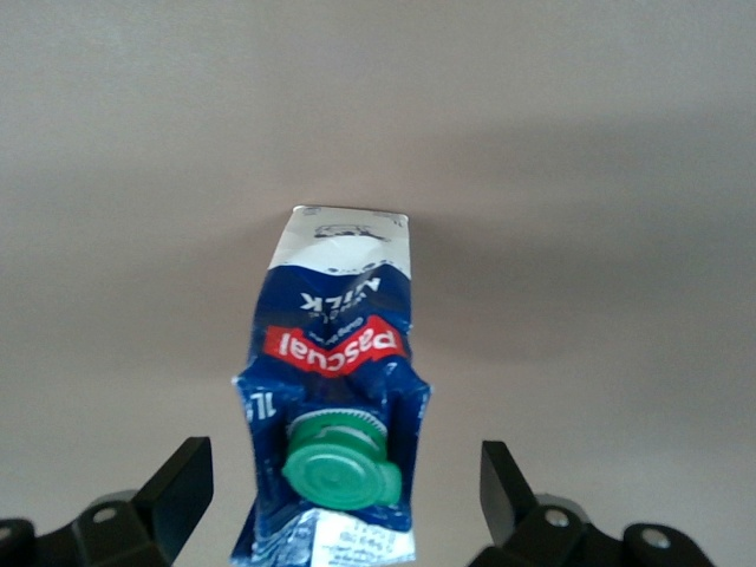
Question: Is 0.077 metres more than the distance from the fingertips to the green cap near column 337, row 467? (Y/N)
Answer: Y

